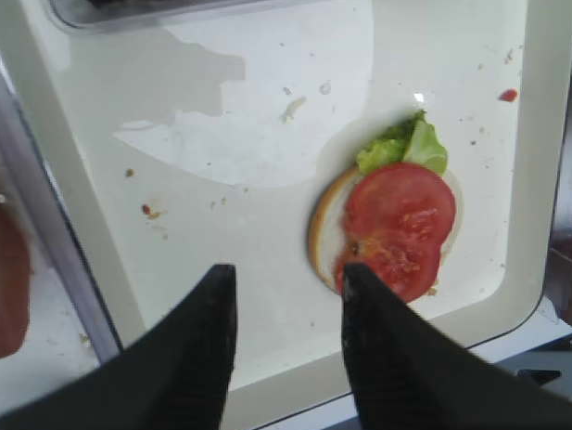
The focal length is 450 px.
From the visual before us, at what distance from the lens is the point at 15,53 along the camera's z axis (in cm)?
17.6

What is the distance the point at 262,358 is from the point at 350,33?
193mm

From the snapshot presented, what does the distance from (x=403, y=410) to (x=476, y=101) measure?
217 millimetres

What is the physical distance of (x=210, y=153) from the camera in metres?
0.217

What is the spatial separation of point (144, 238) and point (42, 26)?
0.102m

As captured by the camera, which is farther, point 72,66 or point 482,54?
point 482,54

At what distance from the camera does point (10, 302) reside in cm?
17.8

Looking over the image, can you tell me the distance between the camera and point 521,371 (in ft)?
1.528

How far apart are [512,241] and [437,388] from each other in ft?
0.888

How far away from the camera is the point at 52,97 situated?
7.34 inches

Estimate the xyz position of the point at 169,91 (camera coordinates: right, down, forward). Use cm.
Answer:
(-5.1, -5.4, 19.8)

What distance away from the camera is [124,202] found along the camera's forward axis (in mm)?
215

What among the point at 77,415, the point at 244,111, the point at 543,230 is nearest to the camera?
the point at 77,415

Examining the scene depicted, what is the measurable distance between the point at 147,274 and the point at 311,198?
0.306 ft

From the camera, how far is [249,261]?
25.1 centimetres

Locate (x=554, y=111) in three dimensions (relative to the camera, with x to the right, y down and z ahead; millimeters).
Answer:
(144, -55, 243)

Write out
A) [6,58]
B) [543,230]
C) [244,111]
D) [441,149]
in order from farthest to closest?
[543,230] > [441,149] > [244,111] > [6,58]

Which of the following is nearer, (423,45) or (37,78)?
(37,78)

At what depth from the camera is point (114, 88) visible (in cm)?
19.2

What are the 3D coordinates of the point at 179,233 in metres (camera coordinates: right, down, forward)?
(-0.054, 0.009, 0.231)

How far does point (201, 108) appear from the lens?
0.206m

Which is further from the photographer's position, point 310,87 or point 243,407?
point 243,407
